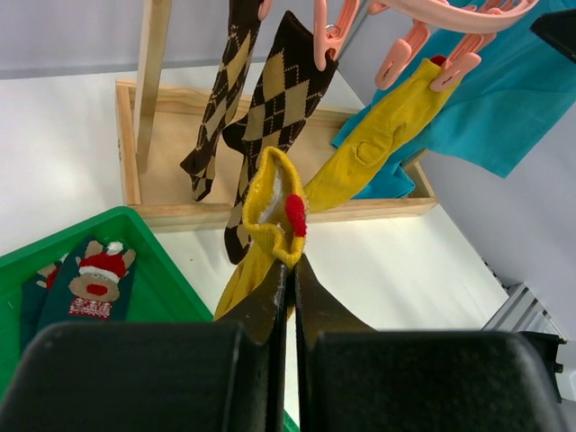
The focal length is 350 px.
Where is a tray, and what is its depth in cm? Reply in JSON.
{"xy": [157, 186], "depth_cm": 51.3}
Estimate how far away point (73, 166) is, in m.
0.48
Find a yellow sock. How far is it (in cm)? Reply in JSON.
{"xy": [409, 108], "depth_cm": 35.5}
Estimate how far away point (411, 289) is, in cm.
63.1
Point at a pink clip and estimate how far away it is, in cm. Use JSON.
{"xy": [330, 36], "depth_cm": 24.3}
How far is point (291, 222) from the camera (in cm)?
14.0
